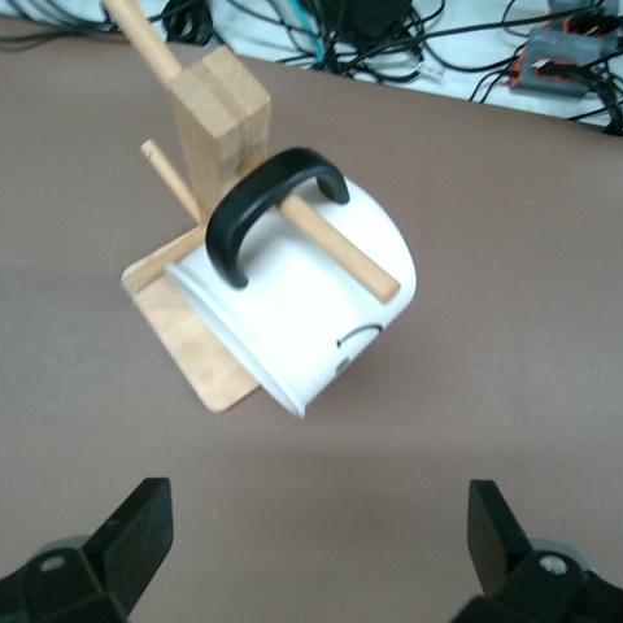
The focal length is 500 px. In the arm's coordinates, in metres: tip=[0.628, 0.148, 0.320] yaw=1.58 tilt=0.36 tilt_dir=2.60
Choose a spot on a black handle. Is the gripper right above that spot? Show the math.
Black handle: at (291, 168)
Going straight down, the gripper lands at: (277, 455)
Gap right in the picture: about -0.011 m, after correcting for the viewing angle (in raw pixels, the point is right of the landing spot)
Gap up in the picture: about 0.118 m
Picture right, in the arm's axes = (cos(yaw), sin(yaw)) = (cos(1.58), sin(1.58)) = (-0.009, 1.000)
Picture up, in the arm's axes = (-sin(yaw), cos(yaw)) = (-1.000, -0.009)
Move = gap right * picture right + gap up * picture up = -0.011 * (-0.009, 1.000) + 0.118 * (-1.000, -0.009) = (-0.118, -0.012) m
Goal = tip + move = (0.628, 0.148) + (-0.118, -0.012) = (0.510, 0.136) m
Length of the move = sqrt((-0.118)^2 + (-0.012)^2) = 0.119 m
Lined up (within 0.02 m)? 0.119 >= 0.02, so no
